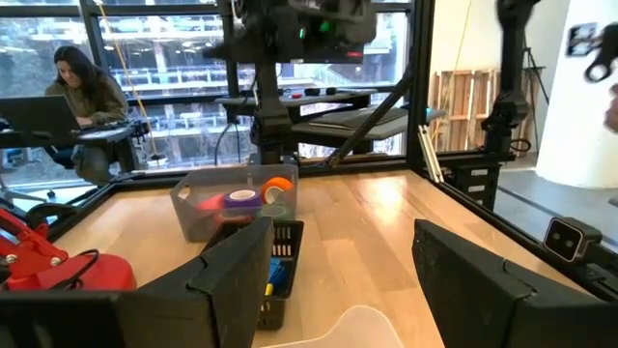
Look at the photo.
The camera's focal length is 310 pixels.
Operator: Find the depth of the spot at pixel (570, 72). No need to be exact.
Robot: 275 cm
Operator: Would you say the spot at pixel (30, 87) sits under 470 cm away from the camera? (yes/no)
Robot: yes
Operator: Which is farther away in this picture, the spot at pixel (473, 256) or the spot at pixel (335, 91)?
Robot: the spot at pixel (335, 91)
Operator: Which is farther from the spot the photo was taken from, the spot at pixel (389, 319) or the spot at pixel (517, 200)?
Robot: the spot at pixel (517, 200)
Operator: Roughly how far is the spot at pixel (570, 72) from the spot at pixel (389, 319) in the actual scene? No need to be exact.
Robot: 346 cm
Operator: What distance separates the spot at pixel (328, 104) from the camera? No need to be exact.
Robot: 126 cm
